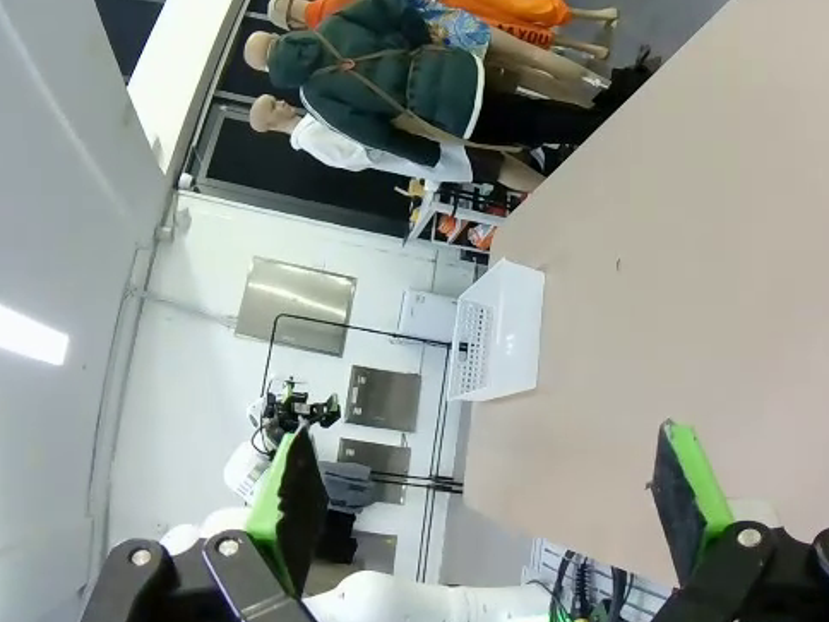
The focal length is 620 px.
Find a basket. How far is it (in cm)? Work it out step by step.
Position in the image: (502, 328)
Endpoints: (491, 400), (502, 261)
Apparent size = sqrt((502 - 491)**2 + (400 - 261)**2) = 139 px
Actual size ~ 25.2 cm
Distance from the camera = focal length * actual size / apparent size = 620 * 25.2 / 139 = 112.4 cm
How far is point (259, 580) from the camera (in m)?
0.08
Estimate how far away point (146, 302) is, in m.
3.90
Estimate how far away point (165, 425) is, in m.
3.71
